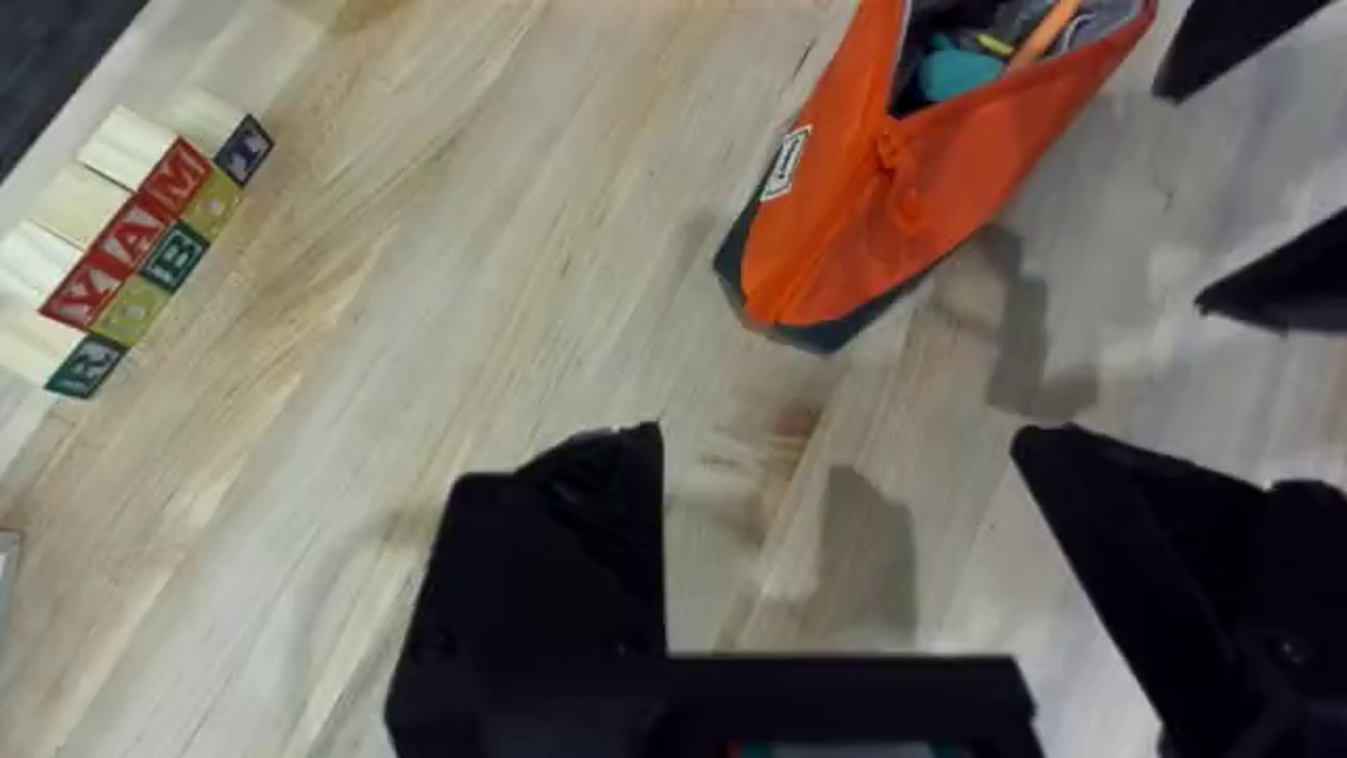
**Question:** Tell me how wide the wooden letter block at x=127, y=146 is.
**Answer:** Approx. 2.9 cm.

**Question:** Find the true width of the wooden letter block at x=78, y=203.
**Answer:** Approx. 2.8 cm.

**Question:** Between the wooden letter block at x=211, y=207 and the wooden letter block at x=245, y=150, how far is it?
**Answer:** Approx. 3.2 cm.

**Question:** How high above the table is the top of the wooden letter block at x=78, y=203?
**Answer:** Approx. 6.0 cm.

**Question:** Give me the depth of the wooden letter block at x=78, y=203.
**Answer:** Approx. 31.2 cm.

